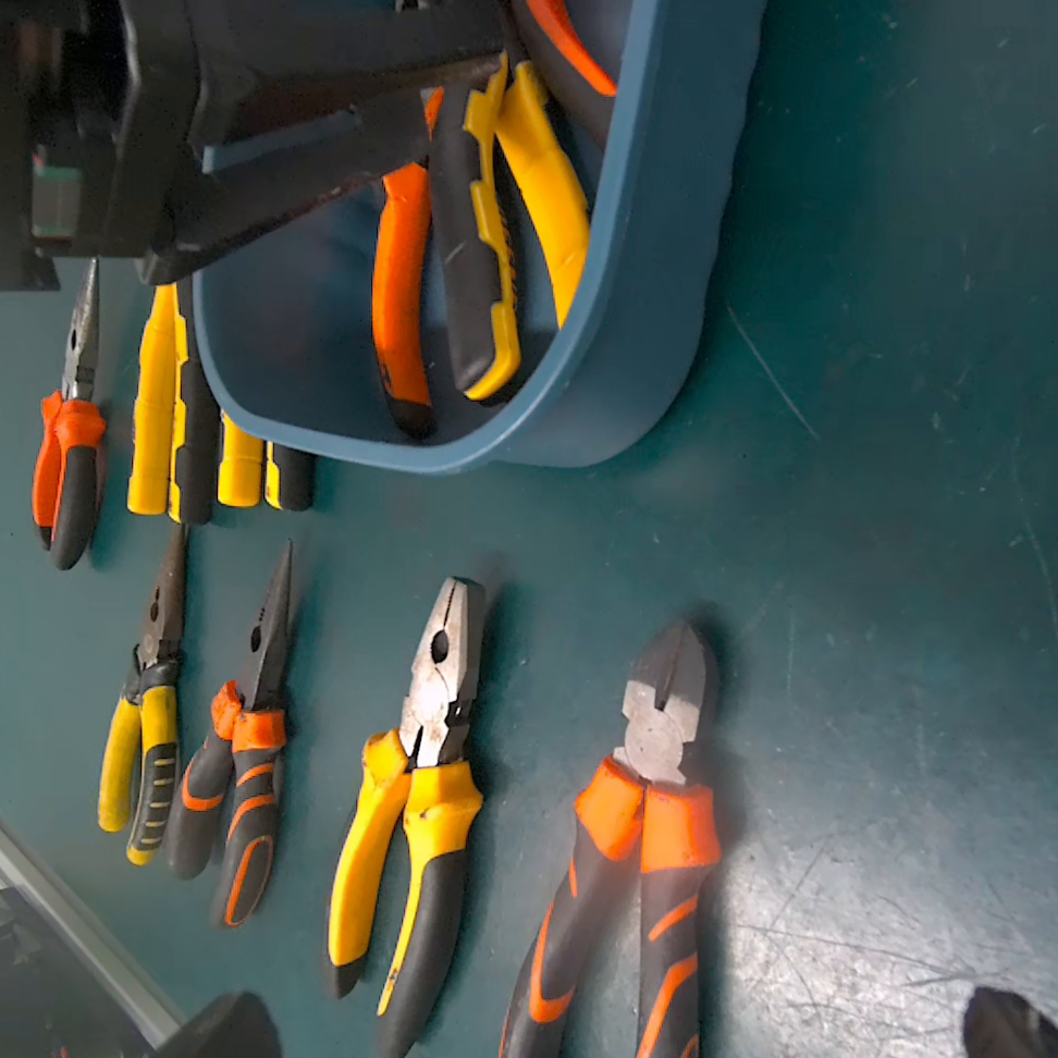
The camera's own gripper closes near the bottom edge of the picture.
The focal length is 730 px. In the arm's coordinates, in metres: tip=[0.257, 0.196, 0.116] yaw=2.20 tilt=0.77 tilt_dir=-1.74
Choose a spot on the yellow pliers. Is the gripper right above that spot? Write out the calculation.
Yellow pliers: at (420, 788)
Going straight down, the gripper lands at: (845, 871)
Error right in the image ≈ -0.133 m
Error up in the image ≈ 0.010 m
Image right, in the arm's axes = (cos(yaw), sin(yaw)) = (cos(2.20), sin(2.20)) = (-0.589, 0.808)
Image up, in the arm's axes = (-sin(yaw), cos(yaw)) = (-0.808, -0.589)
Move = error right * image right + error up * image up = -0.133 * (-0.589, 0.808) + 0.010 * (-0.808, -0.589) = (0.070, -0.113) m
Target = tip + move = (0.257, 0.196) + (0.070, -0.113) = (0.327, 0.083) m
Length of the move = sqrt(0.070^2 + (-0.113)^2) = 0.133 m
Lined up (within 0.02 m)? 0.133 >= 0.02, so no
